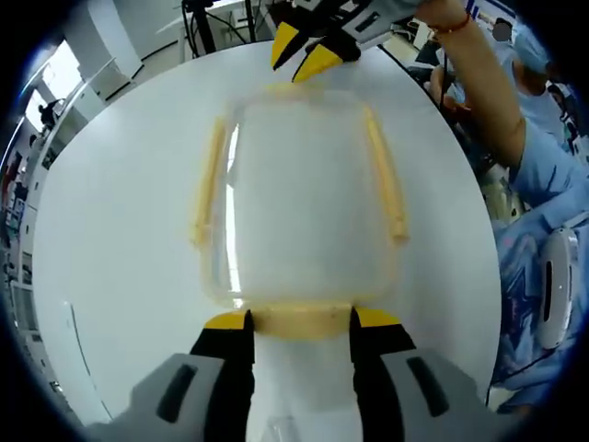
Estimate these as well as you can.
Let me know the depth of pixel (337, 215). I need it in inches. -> roughly 5 in
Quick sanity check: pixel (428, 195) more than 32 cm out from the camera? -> no
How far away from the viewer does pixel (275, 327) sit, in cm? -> roughly 10 cm
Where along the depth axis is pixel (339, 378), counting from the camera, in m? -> roughly 0.10 m
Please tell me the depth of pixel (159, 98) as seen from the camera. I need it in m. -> roughly 0.20 m
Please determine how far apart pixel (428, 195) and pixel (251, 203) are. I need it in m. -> roughly 0.15 m
